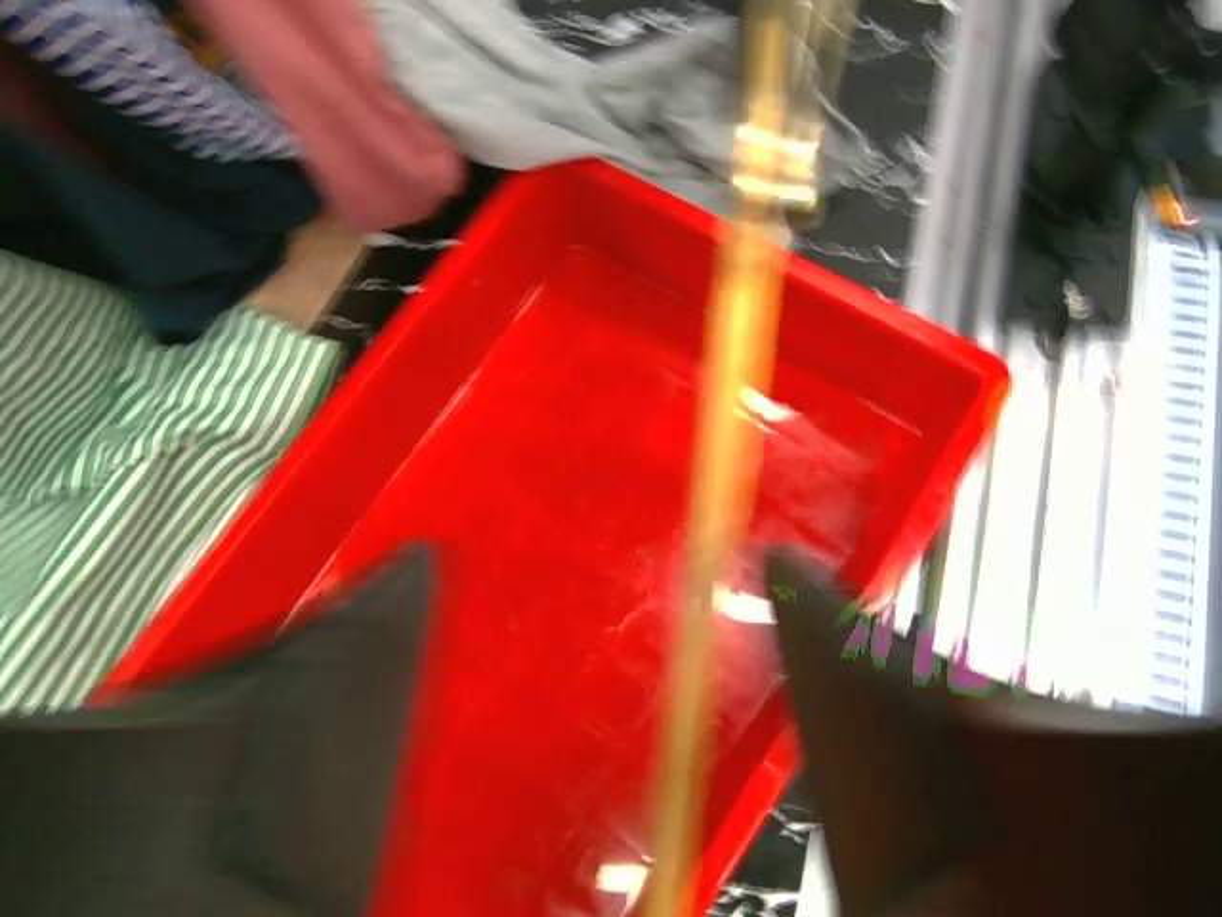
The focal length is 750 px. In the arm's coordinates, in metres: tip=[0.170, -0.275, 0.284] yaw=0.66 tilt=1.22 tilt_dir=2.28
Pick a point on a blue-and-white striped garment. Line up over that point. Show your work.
Blue-and-white striped garment: at (117, 48)
Going straight down, the gripper lands at: (676, 671)
Gap right in the picture ≈ -0.189 m
Gap up in the picture ≈ 0.204 m
Picture right, in the arm's axes = (cos(yaw), sin(yaw)) = (cos(0.66), sin(0.66)) = (0.790, 0.613)
Picture up, in the arm's axes = (-sin(yaw), cos(yaw)) = (-0.613, 0.790)
Move = gap right · picture right + gap up · picture up = -0.189 · (0.790, 0.613) + 0.204 · (-0.613, 0.790) = (-0.274, 0.045) m
Target = tip + move = (0.170, -0.275) + (-0.274, 0.045) = (-0.104, -0.230) m
Length of the move = √((-0.274)² + 0.045²) = 0.278 m
Lined up before the move (within 0.02 m)? 0.278 ≥ 0.02, so no
